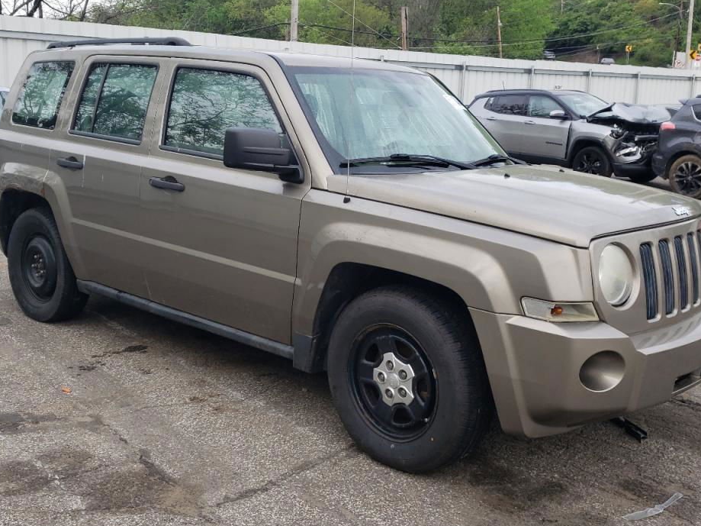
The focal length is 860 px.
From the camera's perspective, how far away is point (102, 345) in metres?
5.65

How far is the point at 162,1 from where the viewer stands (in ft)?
230

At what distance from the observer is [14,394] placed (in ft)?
15.6

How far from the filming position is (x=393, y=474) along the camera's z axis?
12.8 feet

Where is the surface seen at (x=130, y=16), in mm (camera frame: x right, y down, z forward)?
(-11972, -13380, 46780)

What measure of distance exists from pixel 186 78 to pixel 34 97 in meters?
1.67

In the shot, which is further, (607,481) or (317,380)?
(317,380)

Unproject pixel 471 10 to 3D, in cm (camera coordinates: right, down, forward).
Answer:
(995, -2085, 7141)

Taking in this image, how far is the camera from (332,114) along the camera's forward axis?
4425 millimetres

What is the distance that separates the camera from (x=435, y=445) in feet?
12.1

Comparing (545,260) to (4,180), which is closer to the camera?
(545,260)

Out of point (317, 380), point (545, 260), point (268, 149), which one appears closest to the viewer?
point (545, 260)

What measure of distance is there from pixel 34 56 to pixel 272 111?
257cm

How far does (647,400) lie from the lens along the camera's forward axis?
11.7ft

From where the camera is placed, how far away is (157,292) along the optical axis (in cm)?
503

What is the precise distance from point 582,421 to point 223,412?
1.95 meters

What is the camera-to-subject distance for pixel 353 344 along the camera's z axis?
3.97m

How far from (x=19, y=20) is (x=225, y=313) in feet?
42.4

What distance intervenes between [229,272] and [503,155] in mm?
1681

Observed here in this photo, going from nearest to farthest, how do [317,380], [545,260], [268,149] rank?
[545,260] < [268,149] < [317,380]

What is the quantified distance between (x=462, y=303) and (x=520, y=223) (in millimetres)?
425

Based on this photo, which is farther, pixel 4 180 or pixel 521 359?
pixel 4 180

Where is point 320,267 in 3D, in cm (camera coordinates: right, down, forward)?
(-14, 2, 406)
